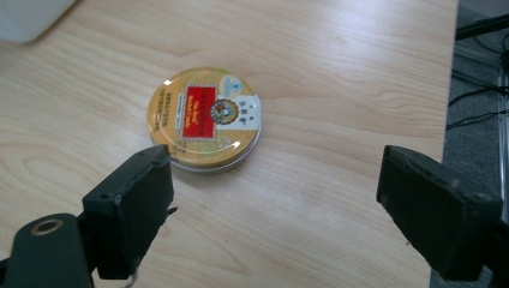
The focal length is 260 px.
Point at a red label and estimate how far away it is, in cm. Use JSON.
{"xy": [205, 118], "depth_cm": 15.8}
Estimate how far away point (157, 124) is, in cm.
15.4
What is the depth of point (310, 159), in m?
0.176
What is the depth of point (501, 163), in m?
0.912
